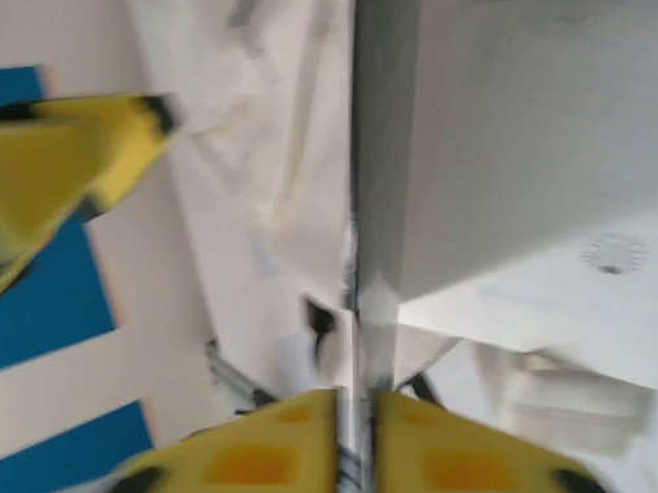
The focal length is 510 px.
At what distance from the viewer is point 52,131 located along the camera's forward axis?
14.4cm

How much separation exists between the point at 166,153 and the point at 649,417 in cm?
70.4

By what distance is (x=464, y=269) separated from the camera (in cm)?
23.7

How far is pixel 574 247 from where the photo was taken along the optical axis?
213 millimetres

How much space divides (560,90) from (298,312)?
0.38m

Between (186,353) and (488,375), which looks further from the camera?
(186,353)

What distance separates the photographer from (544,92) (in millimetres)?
198

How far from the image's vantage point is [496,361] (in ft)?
0.82

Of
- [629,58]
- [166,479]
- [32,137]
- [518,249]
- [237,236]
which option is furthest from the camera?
[237,236]

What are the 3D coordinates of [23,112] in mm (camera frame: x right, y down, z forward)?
(-138, -61, 229)

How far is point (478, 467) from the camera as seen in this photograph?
69 millimetres

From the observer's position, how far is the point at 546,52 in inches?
7.65

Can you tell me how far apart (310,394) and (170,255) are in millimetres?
803

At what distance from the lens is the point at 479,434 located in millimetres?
72

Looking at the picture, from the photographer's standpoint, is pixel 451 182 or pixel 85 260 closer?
pixel 451 182

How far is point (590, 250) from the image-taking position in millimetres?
211

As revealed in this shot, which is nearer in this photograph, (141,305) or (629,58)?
(629,58)

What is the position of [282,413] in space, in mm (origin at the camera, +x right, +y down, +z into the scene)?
(-7, 26, 79)

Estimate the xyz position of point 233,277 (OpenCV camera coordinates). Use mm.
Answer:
(-124, 40, 666)

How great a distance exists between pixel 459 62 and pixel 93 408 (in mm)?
798

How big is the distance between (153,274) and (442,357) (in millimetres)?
615

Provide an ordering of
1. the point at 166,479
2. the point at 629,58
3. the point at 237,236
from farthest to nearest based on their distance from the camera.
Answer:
the point at 237,236 > the point at 629,58 > the point at 166,479

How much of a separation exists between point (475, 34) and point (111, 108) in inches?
6.44
